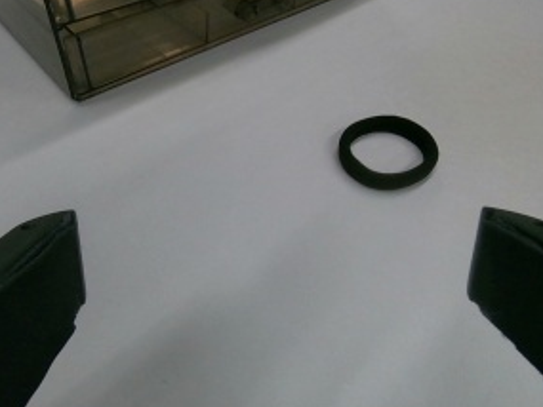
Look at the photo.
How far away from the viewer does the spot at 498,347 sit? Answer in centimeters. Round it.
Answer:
Roughly 15 cm.
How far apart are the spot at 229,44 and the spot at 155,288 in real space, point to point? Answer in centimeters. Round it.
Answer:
They're about 16 cm apart.
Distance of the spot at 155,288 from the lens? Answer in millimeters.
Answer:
The depth is 144 mm.
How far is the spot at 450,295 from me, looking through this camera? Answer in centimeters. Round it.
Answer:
Its depth is about 16 cm.
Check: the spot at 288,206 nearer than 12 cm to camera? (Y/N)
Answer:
N
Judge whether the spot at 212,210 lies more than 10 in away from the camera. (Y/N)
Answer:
N
